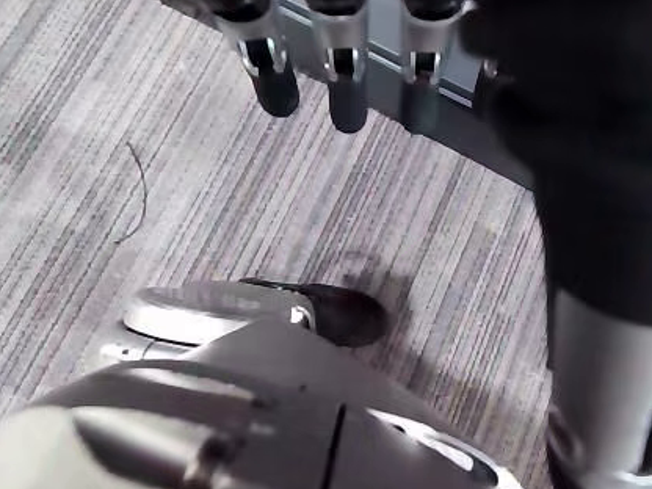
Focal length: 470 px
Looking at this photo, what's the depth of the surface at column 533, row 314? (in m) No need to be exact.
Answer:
0.55m
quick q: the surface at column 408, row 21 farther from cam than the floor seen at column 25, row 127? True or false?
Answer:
false
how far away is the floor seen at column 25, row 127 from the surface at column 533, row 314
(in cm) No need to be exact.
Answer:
62cm
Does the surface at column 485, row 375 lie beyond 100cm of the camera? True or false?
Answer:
false
